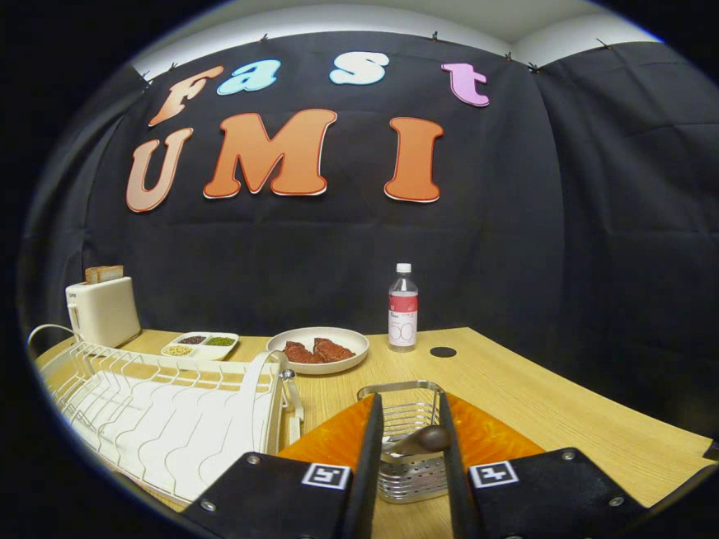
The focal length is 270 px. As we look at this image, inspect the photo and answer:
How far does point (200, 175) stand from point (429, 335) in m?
0.789

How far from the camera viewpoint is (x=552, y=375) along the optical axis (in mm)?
312

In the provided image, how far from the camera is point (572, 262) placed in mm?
642

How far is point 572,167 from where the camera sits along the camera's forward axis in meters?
0.612

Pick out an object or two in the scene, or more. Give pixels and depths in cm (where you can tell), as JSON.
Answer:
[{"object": "clear bottle", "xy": [403, 306]}, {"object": "orange plate", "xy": [486, 441], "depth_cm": 7.7}, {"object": "cream toaster", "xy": [102, 311]}, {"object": "wire-mesh metal basket", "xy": [412, 485]}, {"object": "white wire dish rack", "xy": [161, 408]}, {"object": "pale woodgrain table", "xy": [574, 408], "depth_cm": 21.1}]

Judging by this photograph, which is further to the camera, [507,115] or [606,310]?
[507,115]

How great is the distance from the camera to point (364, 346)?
1.592ft

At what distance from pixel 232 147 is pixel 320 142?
0.257 metres

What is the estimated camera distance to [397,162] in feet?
2.201

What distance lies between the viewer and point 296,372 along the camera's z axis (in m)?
0.408

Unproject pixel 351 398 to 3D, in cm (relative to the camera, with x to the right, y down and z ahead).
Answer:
(-1.7, 19.7, 32.6)

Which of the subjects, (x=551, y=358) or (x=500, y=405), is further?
(x=551, y=358)

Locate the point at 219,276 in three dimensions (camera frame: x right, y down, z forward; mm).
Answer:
(-368, 15, 642)

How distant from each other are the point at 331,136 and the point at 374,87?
0.257 metres

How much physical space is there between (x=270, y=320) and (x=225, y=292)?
148 millimetres

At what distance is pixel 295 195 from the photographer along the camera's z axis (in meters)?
0.651

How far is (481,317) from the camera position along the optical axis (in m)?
0.699

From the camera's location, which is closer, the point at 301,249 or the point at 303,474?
the point at 303,474
